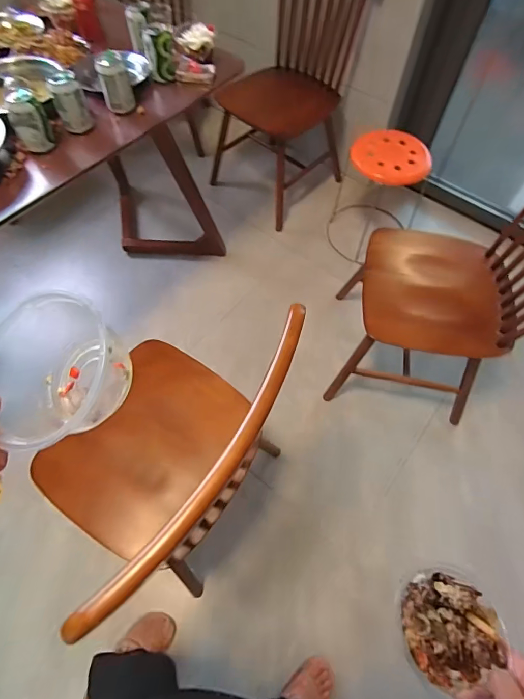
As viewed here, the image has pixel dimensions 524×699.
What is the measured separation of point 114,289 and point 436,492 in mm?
1345

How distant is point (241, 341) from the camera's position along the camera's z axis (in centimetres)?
155.7

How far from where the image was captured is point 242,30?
175.7 centimetres

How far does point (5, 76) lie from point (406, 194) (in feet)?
5.209

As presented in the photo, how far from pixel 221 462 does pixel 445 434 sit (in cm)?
111.0

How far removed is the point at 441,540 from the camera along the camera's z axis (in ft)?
4.056

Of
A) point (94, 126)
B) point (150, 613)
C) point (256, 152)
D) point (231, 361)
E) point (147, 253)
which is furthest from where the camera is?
point (256, 152)

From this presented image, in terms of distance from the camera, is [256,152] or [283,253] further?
[256,152]

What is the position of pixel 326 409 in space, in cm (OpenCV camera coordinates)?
(21.4, 19.5, 137.1)

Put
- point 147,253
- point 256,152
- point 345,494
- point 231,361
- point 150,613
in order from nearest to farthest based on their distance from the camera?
1. point 150,613
2. point 345,494
3. point 231,361
4. point 147,253
5. point 256,152

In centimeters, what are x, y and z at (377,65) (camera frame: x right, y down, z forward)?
(44.1, -108.3, 147.9)

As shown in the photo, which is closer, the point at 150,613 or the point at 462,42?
the point at 150,613

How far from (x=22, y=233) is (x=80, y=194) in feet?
0.964

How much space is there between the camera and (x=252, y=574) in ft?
3.850

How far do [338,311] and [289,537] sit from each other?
0.813 meters

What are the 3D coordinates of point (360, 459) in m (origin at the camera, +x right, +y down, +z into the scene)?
(0.314, 0.345, 1.325)

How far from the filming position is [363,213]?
1743 millimetres

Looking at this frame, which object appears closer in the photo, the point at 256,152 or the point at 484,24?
the point at 484,24

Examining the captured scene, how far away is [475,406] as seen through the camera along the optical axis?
1.366m

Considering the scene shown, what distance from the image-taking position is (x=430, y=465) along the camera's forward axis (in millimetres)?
1322

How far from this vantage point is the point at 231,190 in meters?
2.060

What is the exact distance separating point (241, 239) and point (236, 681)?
1.473 meters

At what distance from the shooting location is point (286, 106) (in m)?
1.561
